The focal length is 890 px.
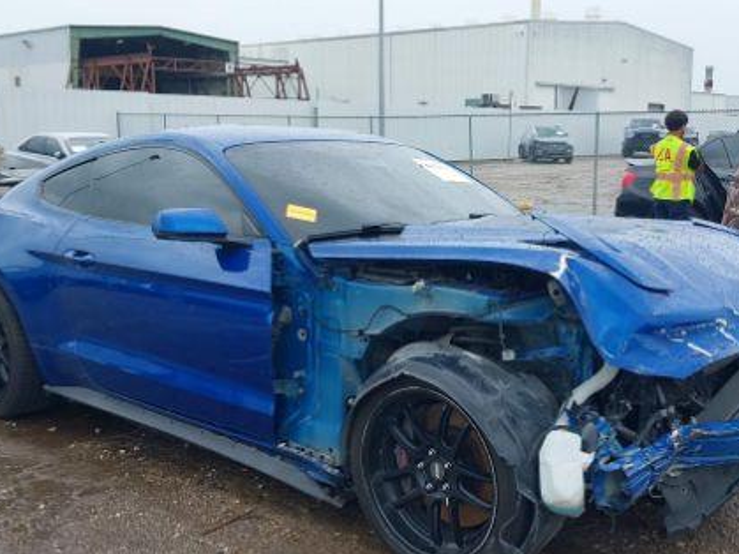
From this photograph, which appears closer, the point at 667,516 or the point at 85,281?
the point at 667,516

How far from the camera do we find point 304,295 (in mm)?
3451

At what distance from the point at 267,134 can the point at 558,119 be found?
3641cm

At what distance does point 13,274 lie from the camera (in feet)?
15.4

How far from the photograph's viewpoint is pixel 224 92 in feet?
141

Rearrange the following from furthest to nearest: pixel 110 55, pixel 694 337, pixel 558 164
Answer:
1. pixel 110 55
2. pixel 558 164
3. pixel 694 337

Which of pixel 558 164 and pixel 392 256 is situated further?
pixel 558 164

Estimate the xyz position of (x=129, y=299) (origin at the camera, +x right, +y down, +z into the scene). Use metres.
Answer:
(-1.06, 0.10, 4.04)

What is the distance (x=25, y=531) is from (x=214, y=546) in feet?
2.65

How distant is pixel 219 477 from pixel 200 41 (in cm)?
3804

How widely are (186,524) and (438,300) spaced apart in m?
1.45

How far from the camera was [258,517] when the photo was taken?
12.0 ft

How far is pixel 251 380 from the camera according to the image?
3550mm

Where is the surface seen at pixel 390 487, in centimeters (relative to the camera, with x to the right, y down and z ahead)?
(8, 77, 322)

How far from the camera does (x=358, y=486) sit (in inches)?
127

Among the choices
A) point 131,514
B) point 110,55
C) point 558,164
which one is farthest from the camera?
point 110,55

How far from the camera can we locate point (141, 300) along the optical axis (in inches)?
156

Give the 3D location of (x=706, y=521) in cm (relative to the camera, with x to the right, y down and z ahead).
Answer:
(137, 100, 350)

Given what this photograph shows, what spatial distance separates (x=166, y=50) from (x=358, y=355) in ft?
130

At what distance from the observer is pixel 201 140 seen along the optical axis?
406 cm

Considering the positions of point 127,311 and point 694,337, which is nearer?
point 694,337

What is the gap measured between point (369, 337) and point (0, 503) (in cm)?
186

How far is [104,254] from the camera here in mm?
4167
